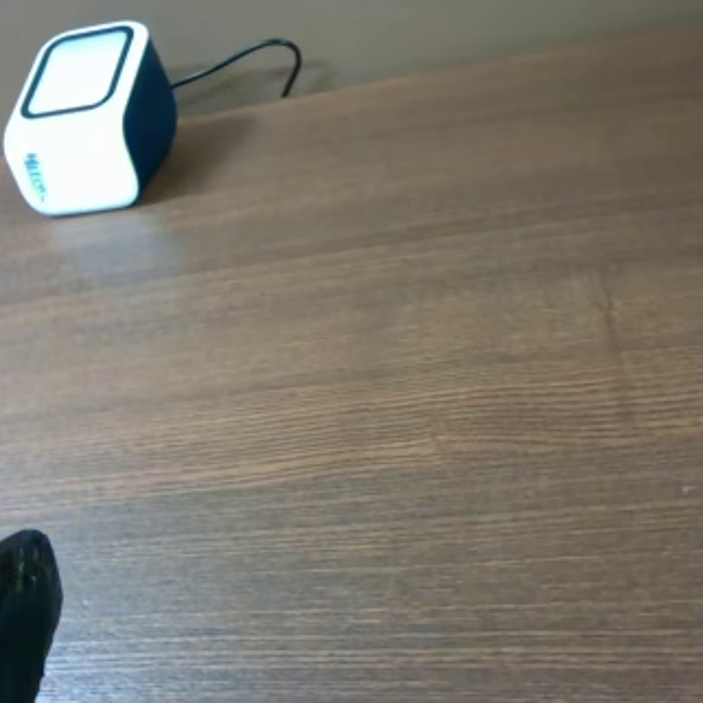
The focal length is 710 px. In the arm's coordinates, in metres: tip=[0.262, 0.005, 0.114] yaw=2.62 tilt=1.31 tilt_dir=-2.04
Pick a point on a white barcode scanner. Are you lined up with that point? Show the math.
White barcode scanner: pixel (88, 134)
Where the gripper would land if lowered vertically: below the image
Error right in the image ≈ -0.221 m
Error up in the image ≈ 0.366 m
Image right, in the arm's axes = (cos(yaw), sin(yaw)) = (cos(2.62), sin(2.62)) = (-0.867, 0.498)
Image up, in the arm's axes = (-sin(yaw), cos(yaw)) = (-0.498, -0.867)
Move = error right × image right + error up × image up = -0.221 × (-0.867, 0.498) + 0.366 × (-0.498, -0.867) = (0.009, -0.427) m
Goal = tip + move = (0.262, 0.005) + (0.009, -0.427) = (0.271, -0.422) m
Distance to move = √(0.009² + (-0.427)²) = 0.427 m
Lined up (within 0.02 m)? 0.427 ≥ 0.02, so no
